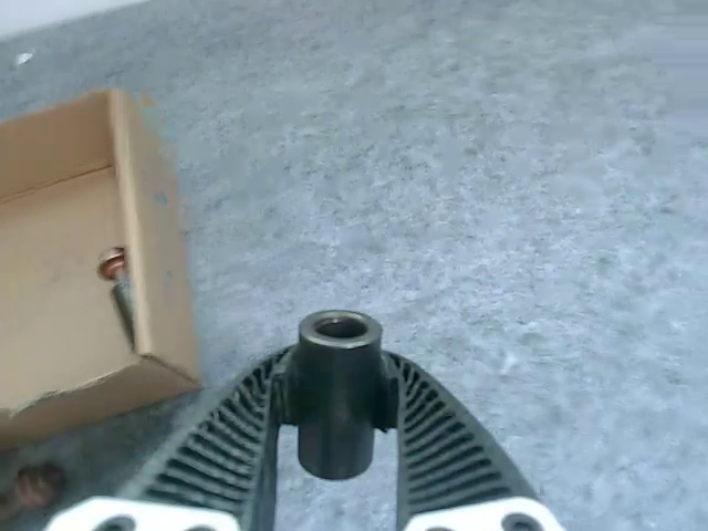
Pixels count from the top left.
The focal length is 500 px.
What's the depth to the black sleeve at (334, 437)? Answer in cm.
11.1cm
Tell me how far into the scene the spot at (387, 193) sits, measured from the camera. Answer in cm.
26.9cm
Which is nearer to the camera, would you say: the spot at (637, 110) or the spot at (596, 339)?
The spot at (596, 339)
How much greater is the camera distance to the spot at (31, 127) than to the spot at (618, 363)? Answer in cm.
5.4cm
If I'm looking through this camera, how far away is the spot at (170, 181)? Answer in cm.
28.1cm
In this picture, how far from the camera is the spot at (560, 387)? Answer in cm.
21.3cm
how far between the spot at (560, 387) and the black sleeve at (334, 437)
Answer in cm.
13.6cm
